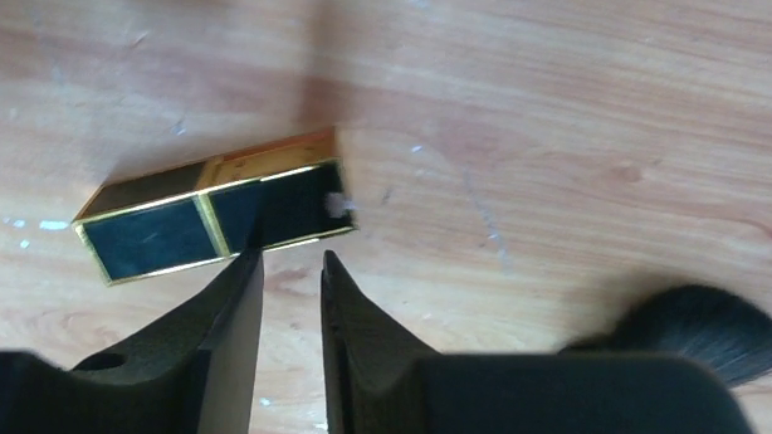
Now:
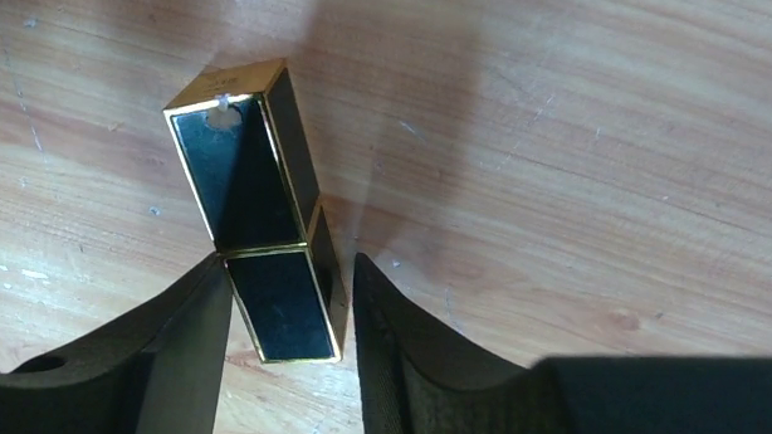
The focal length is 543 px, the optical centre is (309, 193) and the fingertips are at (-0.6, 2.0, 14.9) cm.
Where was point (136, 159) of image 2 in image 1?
[158, 75]
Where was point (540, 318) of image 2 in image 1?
[552, 184]
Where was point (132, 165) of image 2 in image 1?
[154, 82]
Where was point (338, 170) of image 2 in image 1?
[356, 57]
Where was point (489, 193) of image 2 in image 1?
[496, 59]
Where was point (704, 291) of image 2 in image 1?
[693, 129]
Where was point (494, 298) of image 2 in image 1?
[509, 170]
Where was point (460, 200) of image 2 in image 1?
[471, 71]
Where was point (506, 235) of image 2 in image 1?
[515, 101]
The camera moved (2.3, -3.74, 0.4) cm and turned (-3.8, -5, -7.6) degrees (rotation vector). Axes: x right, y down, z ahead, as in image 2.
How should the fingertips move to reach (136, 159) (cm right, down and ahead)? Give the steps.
In image 1: (158, 75)
Lens distortion: small
With the camera's turn undone = (158, 75) rotated by (3.8, 5, 7.6) degrees = (225, 23)
Shift in y = 23 - 159 = -136 px
Pixels from centre = 23 - 193 = -170 px
Depth = (focal length × move down - pixels from centre × move ahead) / shift = (543 × (-3.74) - (-170) × 0.4) / (-136) = (-2030.82 - (-68)) / (-136) = -1962.82 / (-136) = 14.4 cm
Right of the camera = (x - centre x) × depth / focal length = (136 - 309) × 14.4 / 543 = -4.6 cm
Down from the camera = (y - centre y) × depth / focal length = (159 - 193) × 14.4 / 543 = -0.9 cm
Offset = (right, down, depth) - fingertips = (-4.6, -0.9, 14.4) - (-0.6, 2.0, 14.9) = (-4.0, -2.9, -0.5) cm
Would closing now pinch that exact spot? no
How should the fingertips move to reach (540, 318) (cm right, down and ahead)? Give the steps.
In image 1: (552, 184)
Lens distortion: small
With the camera's turn undone = (552, 184) rotated by (3.8, 5, 7.6) degrees = (613, 184)
Shift in y = 184 - 318 = -134 px
Pixels from centre = 184 - 193 = -9 px
Depth = (focal length × move down - pixels from centre × move ahead) / shift = (543 × (-3.74) - (-9) × 0.4) / (-134) = (-2030.82 - (-3.6)) / (-134) = -2027.22 / (-134) = 15.1 cm
Right of the camera = (x - centre x) × depth / focal length = (540 - 309) × 15.1 / 543 = 6.4 cm
Down from the camera = (y - centre y) × depth / focal length = (318 - 193) × 15.1 / 543 = 3.5 cm
Offset = (right, down, depth) - fingertips = (6.4, 3.5, 15.1) - (-0.6, 2.0, 14.9) = (7.0, 1.5, 0.2) cm
Would closing now pinch that exact spot? no
